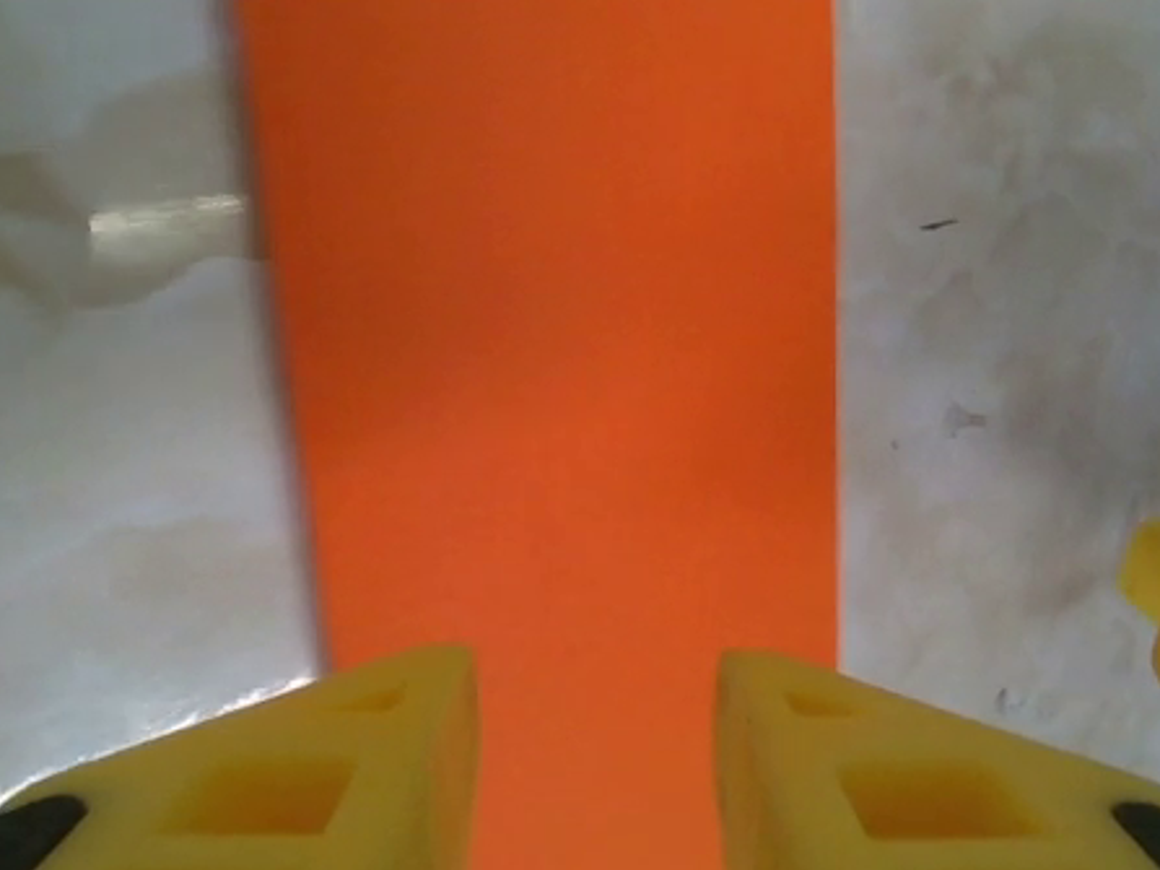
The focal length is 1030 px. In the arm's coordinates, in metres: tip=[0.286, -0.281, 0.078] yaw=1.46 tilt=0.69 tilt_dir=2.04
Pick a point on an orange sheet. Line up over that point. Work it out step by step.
Orange sheet: at (541, 48)
Spot straight below the gripper: (353, 529)
Gap right in the image: about 0.026 m
Gap up in the image: about 0.068 m
Image right, in the arm's axes = (cos(yaw), sin(yaw)) = (cos(1.46), sin(1.46)) = (0.111, 0.994)
Image up, in the arm's axes = (-sin(yaw), cos(yaw)) = (-0.994, 0.111)
Move = gap right * image right + gap up * image up = 0.026 * (0.111, 0.994) + 0.068 * (-0.994, 0.111) = (-0.065, 0.033) m
Target = tip + move = (0.286, -0.281) + (-0.065, 0.033) = (0.221, -0.248) m
Length of the move = sqrt((-0.065)^2 + 0.033^2) = 0.073 m
Lined up before the move (within 0.02 m)? 0.073 >= 0.02, so no
